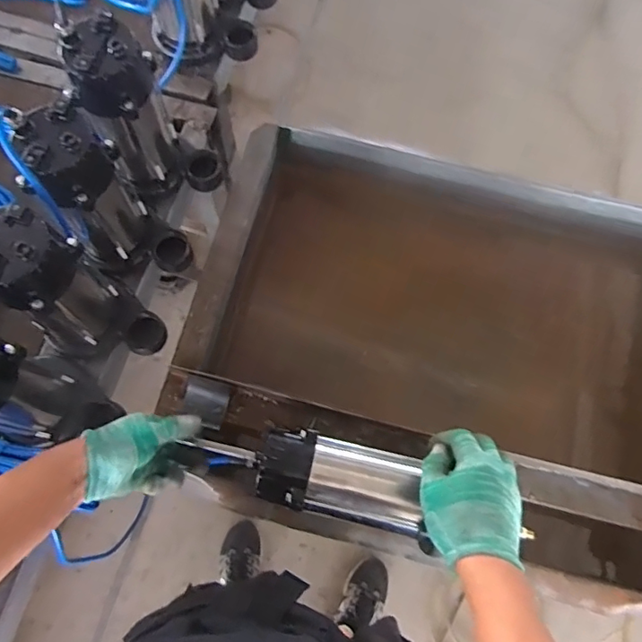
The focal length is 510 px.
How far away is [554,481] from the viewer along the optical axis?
669 mm

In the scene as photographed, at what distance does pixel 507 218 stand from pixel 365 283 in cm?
23.8

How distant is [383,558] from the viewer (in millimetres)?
1303

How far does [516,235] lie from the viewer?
31.94 inches

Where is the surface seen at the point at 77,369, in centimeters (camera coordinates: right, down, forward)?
(-34.2, 6.9, 69.9)

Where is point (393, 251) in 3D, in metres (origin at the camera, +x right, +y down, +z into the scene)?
(0.116, -0.111, 0.839)

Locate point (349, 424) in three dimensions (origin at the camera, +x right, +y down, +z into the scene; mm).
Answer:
(37, 138, 673)

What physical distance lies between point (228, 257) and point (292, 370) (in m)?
0.238

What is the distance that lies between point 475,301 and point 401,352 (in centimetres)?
14.2

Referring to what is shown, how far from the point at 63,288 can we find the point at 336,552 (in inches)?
40.74

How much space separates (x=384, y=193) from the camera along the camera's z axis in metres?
0.835

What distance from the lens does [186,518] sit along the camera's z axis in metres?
1.347

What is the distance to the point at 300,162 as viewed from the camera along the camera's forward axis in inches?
33.50

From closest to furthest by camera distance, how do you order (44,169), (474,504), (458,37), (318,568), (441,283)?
1. (474,504)
2. (44,169)
3. (441,283)
4. (318,568)
5. (458,37)

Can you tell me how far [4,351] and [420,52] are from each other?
1656mm

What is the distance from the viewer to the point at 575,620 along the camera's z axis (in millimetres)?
1282

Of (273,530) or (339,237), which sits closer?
(339,237)

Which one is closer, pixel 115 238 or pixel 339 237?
pixel 115 238

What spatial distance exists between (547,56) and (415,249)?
45.70 inches

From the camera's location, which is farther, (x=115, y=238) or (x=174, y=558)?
(x=174, y=558)

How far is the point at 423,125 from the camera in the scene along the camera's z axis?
5.730 ft

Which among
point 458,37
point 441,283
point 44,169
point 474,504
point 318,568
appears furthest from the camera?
point 458,37

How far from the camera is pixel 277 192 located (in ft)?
2.844
